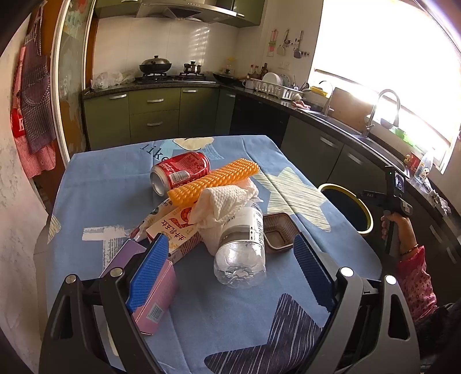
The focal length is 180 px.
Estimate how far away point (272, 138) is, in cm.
119.6
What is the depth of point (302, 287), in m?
0.22
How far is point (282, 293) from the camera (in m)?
0.21
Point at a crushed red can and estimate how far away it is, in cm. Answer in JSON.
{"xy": [178, 170], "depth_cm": 30.5}
